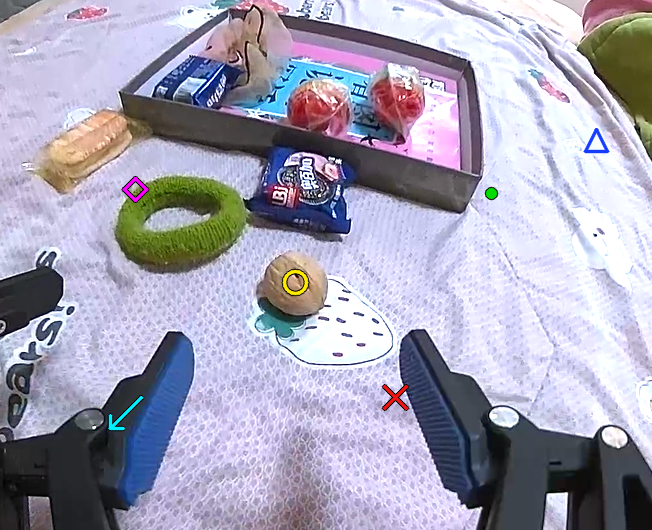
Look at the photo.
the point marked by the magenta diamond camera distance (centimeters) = 23.6
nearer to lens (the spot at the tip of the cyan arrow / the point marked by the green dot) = spot at the tip of the cyan arrow
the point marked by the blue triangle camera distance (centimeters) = 40.7
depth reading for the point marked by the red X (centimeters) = 18.9
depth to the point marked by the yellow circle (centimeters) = 20.0
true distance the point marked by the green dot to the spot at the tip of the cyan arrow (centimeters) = 31.3
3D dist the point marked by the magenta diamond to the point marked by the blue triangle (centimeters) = 50.8
